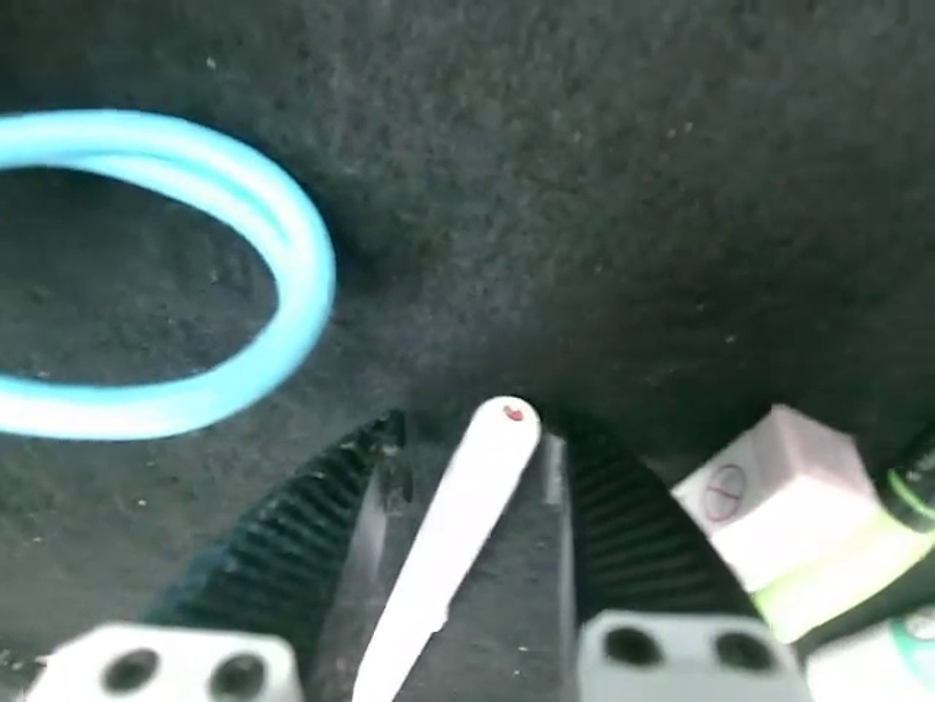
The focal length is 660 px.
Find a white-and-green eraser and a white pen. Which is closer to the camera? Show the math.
White-and-green eraser: pixel (789, 505), depth ≈ 10.2 cm
White pen: pixel (446, 549), depth ≈ 14.1 cm
Compare the depths: 10.2 < 14.1
Answer: white-and-green eraser
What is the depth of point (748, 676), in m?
0.074
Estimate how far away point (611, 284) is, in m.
0.097
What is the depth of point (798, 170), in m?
0.083
